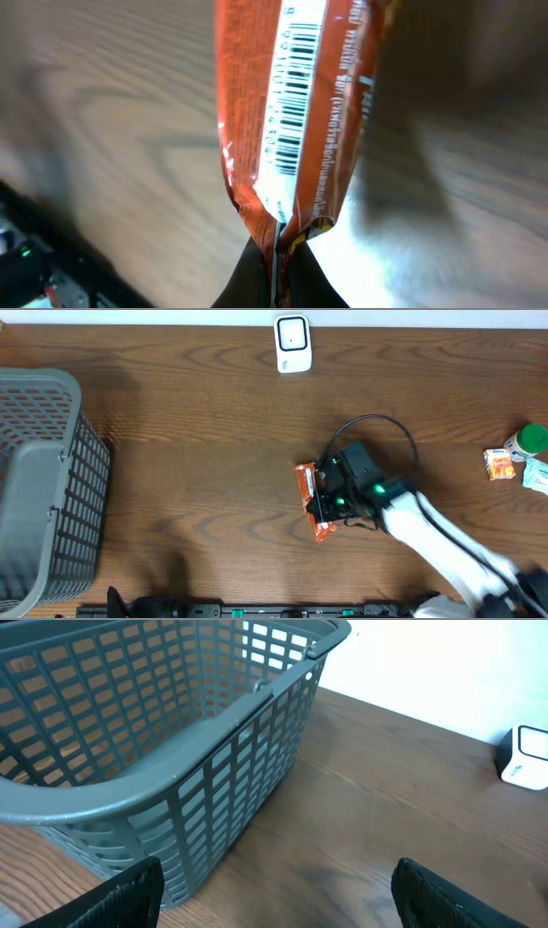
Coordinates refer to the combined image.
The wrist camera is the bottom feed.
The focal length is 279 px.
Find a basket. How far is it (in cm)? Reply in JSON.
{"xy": [154, 739], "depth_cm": 50.4}
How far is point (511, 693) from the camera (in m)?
0.618
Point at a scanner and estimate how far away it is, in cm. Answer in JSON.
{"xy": [523, 756], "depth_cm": 55.3}
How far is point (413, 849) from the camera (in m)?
0.454
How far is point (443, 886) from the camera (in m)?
0.072
